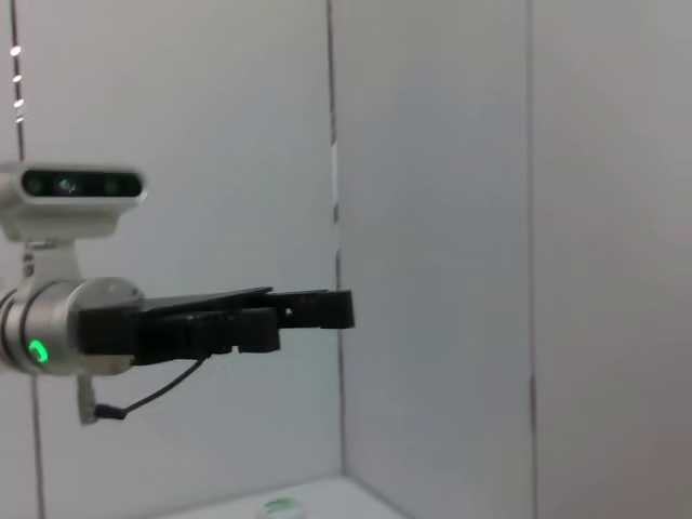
Depth of the surface at x=185, y=467 from the viewer?
Somewhere near 0.869 metres.

Can you estimate how far the surface at x=295, y=80 is from the surface at x=185, y=467?
They're about 0.540 metres apart.

What's the depth to the surface at x=20, y=498?
That's 0.782 metres.

Looking at this photo, is the surface at x=295, y=80 or the surface at x=551, y=377 farther from where the picture was taken?
Probably the surface at x=295, y=80.

What distance is the surface at x=442, y=416 from the camera at?
0.740 metres, roughly.

Identify whichever of the surface at x=475, y=473 and the surface at x=571, y=134 lies farther from the camera.
It's the surface at x=475, y=473.

